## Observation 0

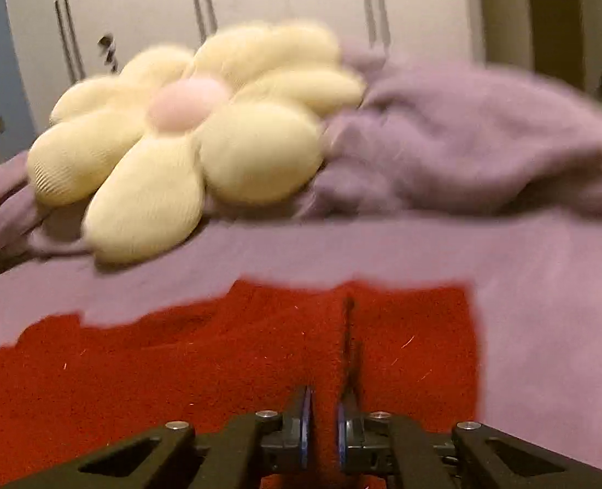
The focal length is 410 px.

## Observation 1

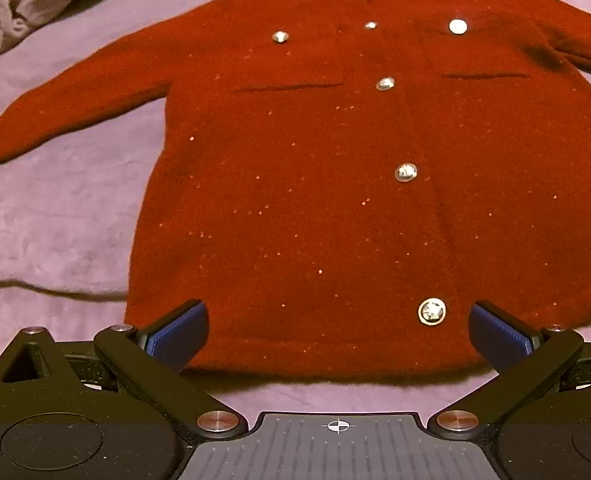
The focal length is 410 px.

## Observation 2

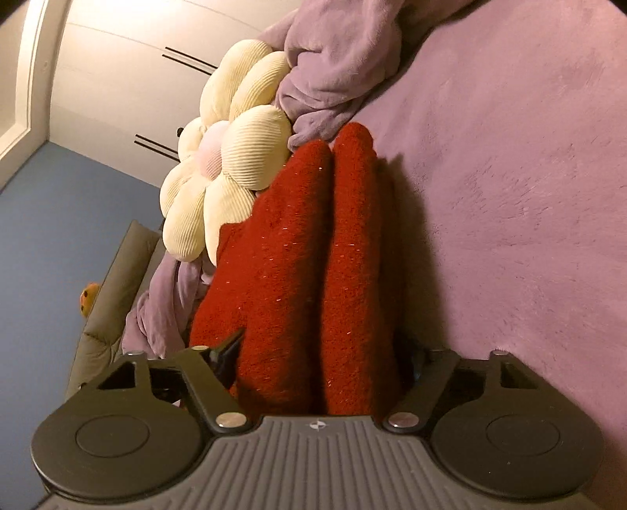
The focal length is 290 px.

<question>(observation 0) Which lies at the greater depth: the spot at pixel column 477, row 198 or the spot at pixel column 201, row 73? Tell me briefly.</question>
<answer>It would be the spot at pixel column 201, row 73.</answer>
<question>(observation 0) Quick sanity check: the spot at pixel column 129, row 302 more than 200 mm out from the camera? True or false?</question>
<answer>true</answer>
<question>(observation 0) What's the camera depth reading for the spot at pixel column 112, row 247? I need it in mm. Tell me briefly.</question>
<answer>It's 464 mm away.</answer>
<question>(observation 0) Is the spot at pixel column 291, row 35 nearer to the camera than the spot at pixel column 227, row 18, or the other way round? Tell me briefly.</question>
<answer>Should be the spot at pixel column 291, row 35.</answer>
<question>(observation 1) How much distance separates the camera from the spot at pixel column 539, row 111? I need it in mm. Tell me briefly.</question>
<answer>Roughly 326 mm from the viewpoint.</answer>
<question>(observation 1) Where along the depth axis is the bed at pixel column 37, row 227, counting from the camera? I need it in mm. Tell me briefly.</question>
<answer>Somewhere near 353 mm.</answer>
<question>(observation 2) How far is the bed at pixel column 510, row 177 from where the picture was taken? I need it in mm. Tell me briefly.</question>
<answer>Roughly 110 mm.</answer>
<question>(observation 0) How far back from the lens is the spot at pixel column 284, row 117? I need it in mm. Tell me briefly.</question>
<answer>Approximately 475 mm.</answer>
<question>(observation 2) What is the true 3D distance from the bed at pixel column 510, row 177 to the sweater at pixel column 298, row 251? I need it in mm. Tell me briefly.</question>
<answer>Estimated: 104 mm.</answer>
